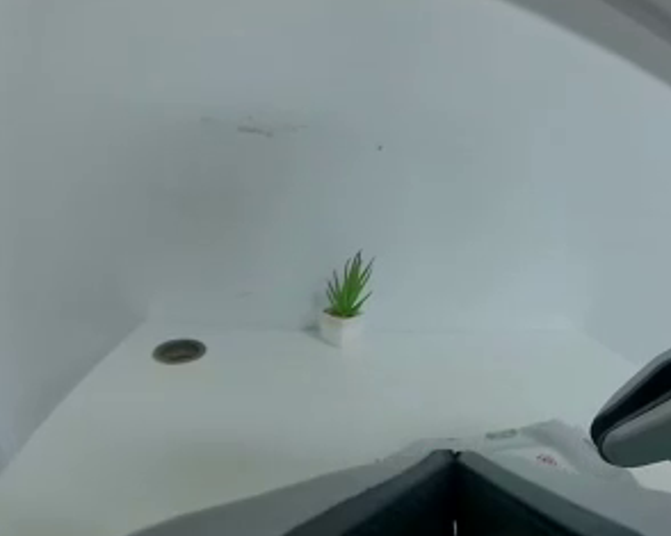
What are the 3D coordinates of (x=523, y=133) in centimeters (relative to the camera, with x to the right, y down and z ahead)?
(29.8, -23.4, 49.4)

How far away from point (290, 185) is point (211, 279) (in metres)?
0.182

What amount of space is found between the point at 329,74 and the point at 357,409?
1.461 feet

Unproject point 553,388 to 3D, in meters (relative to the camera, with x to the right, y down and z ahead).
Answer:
(0.281, 0.165, 0.377)

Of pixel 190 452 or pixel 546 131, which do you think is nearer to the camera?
pixel 190 452

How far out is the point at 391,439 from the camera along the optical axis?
0.310m

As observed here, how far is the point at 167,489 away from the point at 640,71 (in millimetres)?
948

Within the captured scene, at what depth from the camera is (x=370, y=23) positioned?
45.8 centimetres

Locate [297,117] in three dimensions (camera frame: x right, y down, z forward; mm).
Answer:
(-60, -212, 489)

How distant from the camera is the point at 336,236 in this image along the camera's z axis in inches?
20.73

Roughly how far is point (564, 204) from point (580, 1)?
1.304ft

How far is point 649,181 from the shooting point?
0.510 metres

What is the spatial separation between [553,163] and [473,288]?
26.9 cm

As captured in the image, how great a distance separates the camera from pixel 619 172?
506mm

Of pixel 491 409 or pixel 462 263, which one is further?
pixel 462 263

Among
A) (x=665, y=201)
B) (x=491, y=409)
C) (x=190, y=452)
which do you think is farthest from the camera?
(x=665, y=201)

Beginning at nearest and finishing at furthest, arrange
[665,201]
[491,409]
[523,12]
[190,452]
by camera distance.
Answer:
[190,452], [491,409], [523,12], [665,201]

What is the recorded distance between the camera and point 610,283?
56.0 cm

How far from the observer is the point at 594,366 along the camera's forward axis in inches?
17.03

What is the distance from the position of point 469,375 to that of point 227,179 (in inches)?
17.13

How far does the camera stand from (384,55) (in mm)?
469

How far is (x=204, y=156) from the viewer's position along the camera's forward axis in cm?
49.8

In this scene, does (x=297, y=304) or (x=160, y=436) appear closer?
(x=160, y=436)
